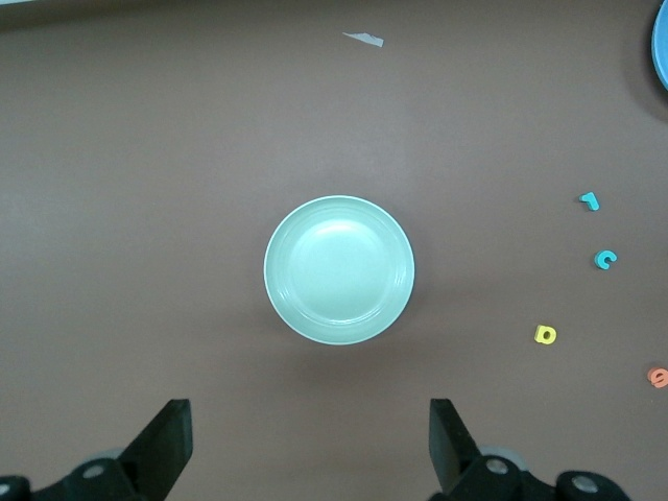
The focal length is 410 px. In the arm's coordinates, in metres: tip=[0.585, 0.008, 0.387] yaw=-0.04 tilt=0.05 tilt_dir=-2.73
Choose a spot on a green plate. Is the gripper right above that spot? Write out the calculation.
Green plate: at (339, 266)
Spot straight below the gripper: (342, 270)
Error right in the picture ≈ -0.003 m
Error up in the picture ≈ 0.005 m
Picture right, in the arm's axes = (cos(yaw), sin(yaw)) = (cos(-0.04), sin(-0.04)) = (0.999, -0.040)
Picture up, in the arm's axes = (-sin(yaw), cos(yaw)) = (0.040, 0.999)
Move = error right × picture right + error up × picture up = -0.003 × (0.999, -0.040) + 0.005 × (0.040, 0.999) = (-0.003, 0.005) m
Goal = tip + move = (0.585, 0.008) + (-0.003, 0.005) = (0.582, 0.013) m
Length of the move = √((-0.003)² + 0.005²) = 0.006 m
Lined up (within 0.02 m)? 0.006 < 0.02, so yes
